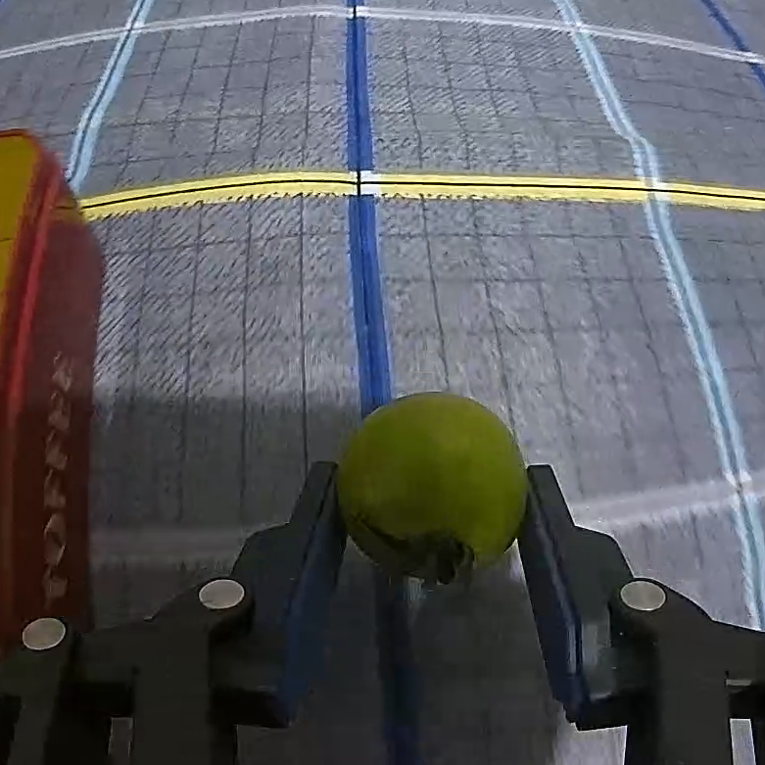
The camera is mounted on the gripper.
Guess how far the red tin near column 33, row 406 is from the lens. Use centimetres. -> Roughly 11.0 centimetres from the viewpoint.
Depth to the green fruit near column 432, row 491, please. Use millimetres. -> I'd estimate 95 millimetres.
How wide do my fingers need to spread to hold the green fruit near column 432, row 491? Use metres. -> Looks like 0.034 metres.
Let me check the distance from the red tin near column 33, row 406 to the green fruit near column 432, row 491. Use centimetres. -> It's about 8.9 centimetres.
